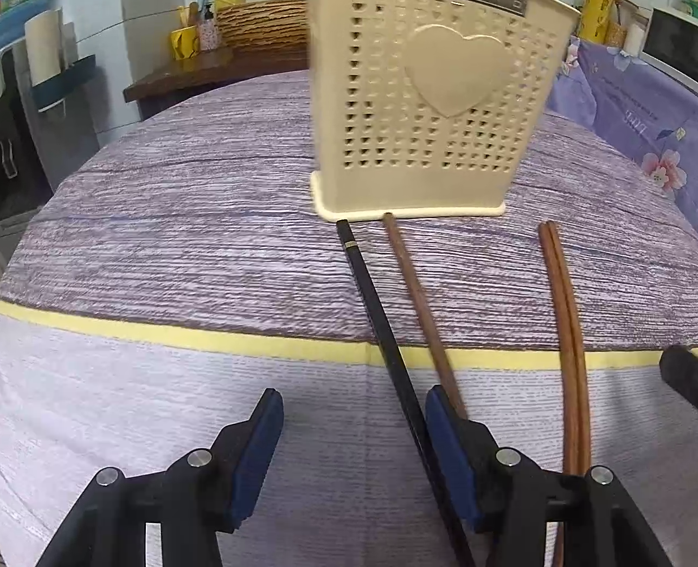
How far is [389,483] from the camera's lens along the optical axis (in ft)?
0.34

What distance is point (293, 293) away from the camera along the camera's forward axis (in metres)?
0.16

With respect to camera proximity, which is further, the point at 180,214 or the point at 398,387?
the point at 180,214

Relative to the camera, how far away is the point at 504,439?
11.4 centimetres

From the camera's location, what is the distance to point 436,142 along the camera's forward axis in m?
0.17

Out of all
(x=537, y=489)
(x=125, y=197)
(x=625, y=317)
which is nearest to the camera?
(x=537, y=489)

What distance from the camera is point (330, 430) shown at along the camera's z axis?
4.62 inches

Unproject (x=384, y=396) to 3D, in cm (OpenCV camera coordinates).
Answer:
(1.4, 4.5, 12.7)

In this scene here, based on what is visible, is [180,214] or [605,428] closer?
[605,428]

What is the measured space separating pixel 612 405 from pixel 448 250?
12.7 cm

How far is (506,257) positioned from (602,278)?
3.17 inches

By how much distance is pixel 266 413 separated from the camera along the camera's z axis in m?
0.10

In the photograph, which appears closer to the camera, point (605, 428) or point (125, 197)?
point (605, 428)

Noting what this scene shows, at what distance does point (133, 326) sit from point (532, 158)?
36.3cm

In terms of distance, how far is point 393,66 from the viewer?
13.0 cm

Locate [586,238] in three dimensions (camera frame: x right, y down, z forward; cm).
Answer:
(18.2, -3.8, 20.8)

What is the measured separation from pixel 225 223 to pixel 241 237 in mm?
20

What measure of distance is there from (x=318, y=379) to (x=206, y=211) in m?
0.14

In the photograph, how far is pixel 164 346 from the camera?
0.450ft

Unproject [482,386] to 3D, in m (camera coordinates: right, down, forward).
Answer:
(0.058, 0.044, 0.130)

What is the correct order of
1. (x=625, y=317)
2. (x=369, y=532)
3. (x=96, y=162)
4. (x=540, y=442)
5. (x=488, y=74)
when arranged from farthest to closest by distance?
1. (x=96, y=162)
2. (x=625, y=317)
3. (x=488, y=74)
4. (x=540, y=442)
5. (x=369, y=532)

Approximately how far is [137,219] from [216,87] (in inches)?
23.74

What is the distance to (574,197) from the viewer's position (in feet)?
0.79
